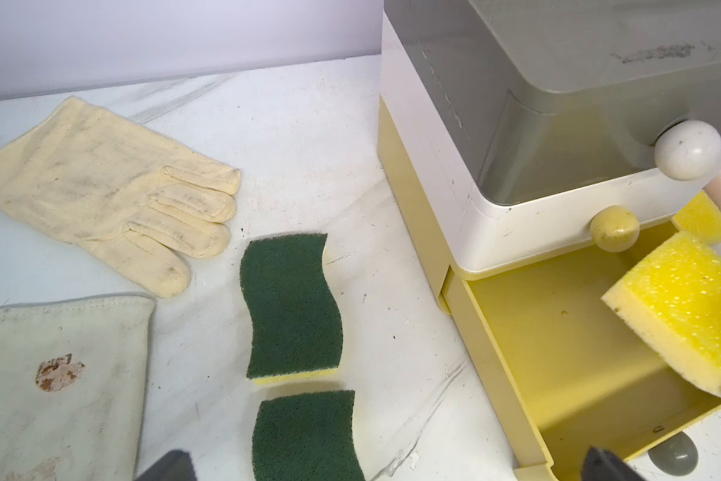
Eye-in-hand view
### Moving the open drawer at x=543, y=339 horizontally to reach the stained white glove at x=19, y=407: right or left?
Left

### For the cream glove at x=99, y=191 to end up horizontally centred in the image, which way sideways does it need to move?
Right

### is a 33 cm opening between the fingers too small for the cream glove at x=99, y=191? (Y/N)
N

### The cream glove at x=99, y=191 is the goal: which vertical direction on screen gets the stained white glove at x=19, y=407 there?
Up

### In the photo, compared with the open drawer at x=543, y=339, is the cream glove at x=99, y=191 down or up?
Up

